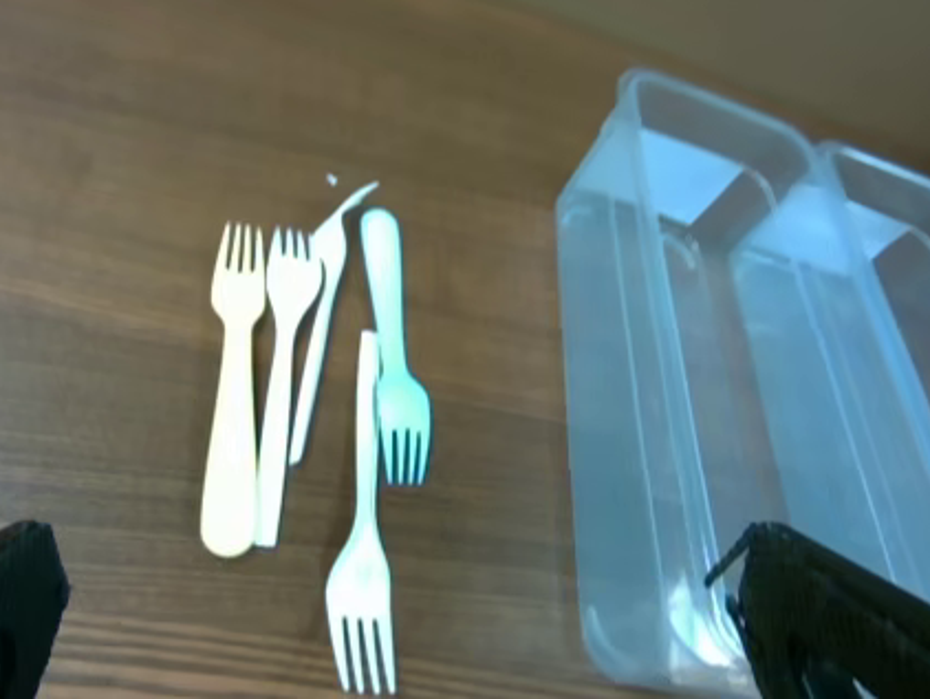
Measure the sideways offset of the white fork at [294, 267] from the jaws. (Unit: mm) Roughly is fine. 54mm left
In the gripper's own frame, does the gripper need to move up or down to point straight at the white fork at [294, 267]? down
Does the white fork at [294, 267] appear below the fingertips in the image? no
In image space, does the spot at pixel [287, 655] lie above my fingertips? no
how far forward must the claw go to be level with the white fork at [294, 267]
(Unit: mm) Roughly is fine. 254mm
